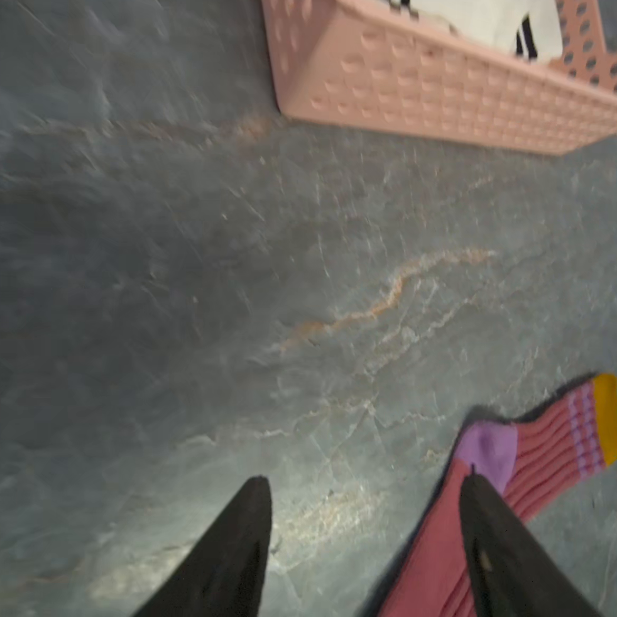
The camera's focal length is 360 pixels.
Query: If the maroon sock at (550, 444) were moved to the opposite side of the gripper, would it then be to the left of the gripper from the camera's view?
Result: yes
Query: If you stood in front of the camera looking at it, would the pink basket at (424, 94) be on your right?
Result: no
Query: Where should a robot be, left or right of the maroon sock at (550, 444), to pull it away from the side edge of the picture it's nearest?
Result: left
